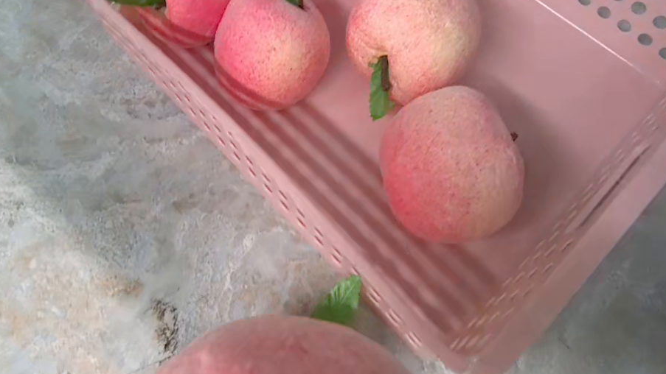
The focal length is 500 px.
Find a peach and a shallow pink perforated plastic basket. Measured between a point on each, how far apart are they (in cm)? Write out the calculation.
Peach: at (450, 157), depth: about 25.2 cm
Shallow pink perforated plastic basket: at (631, 28), depth: about 31.9 cm
Difference across the image: about 16.4 cm
Depth difference = 31.9 - 25.2 = 6.7 cm
Straight-line distance = sqrt(difference across the image^2 + depth difference^2) = sqrt(16.4^2 + 6.7^2) = 17.7 cm
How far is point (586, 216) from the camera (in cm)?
26.0
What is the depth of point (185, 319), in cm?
31.1
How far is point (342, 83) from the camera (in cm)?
34.4
